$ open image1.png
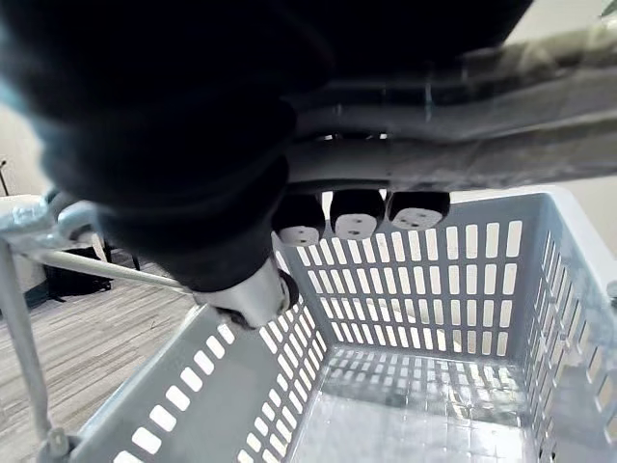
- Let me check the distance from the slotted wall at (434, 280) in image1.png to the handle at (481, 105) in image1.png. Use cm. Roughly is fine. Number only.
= 24
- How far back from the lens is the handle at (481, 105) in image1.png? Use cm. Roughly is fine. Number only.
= 7
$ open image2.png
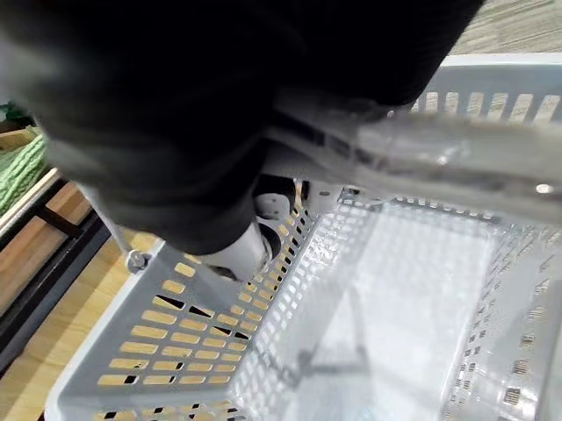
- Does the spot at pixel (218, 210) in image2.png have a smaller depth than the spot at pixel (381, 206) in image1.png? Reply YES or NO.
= YES
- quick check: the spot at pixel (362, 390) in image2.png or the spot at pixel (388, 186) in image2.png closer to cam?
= spot at pixel (388, 186) in image2.png
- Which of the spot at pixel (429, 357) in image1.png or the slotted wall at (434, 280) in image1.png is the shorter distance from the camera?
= slotted wall at (434, 280) in image1.png
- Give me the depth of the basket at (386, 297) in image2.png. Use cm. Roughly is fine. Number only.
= 30
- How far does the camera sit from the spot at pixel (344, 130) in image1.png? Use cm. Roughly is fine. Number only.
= 7
